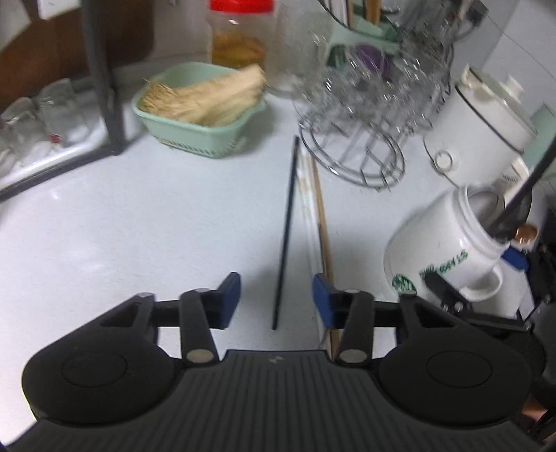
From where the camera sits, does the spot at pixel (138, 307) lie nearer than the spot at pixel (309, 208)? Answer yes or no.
yes
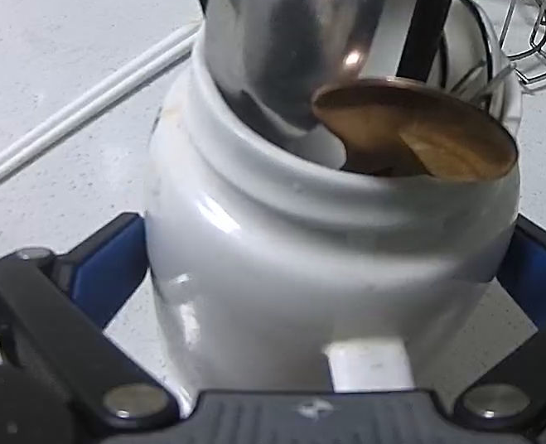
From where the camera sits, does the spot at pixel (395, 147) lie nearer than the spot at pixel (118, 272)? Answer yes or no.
yes
